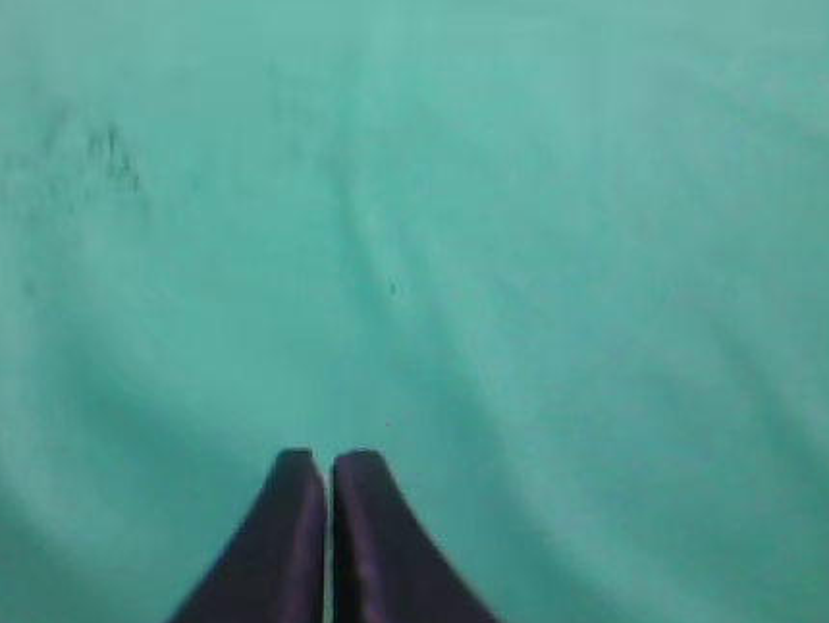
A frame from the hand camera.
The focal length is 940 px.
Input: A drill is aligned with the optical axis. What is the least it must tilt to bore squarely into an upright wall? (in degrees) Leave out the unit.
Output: 69
